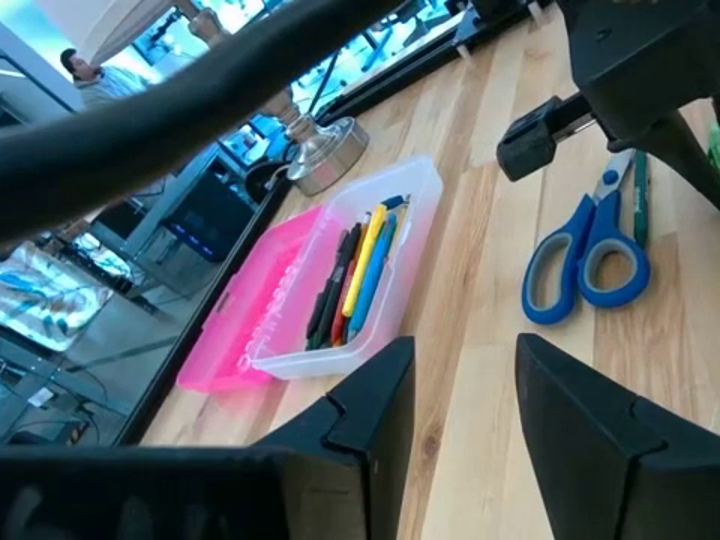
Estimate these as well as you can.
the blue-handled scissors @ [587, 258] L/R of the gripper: right
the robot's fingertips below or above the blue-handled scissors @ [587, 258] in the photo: below
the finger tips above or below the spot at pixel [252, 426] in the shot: above
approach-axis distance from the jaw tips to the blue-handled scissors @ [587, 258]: 6.9 inches
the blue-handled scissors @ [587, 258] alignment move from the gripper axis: 3.4 inches right; 1.3 inches down
